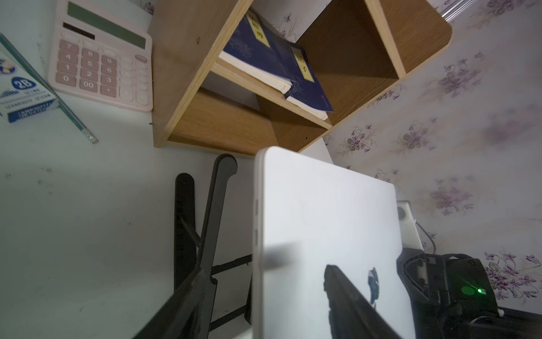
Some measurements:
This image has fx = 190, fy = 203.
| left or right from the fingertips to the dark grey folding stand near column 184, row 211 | left |
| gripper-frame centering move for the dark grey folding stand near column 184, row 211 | left by 12.8 centimetres, down by 9.9 centimetres |
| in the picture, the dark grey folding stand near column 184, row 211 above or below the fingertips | above |
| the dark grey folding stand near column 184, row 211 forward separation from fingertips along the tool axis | 16.7 centimetres |
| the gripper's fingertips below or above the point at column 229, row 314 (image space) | above |
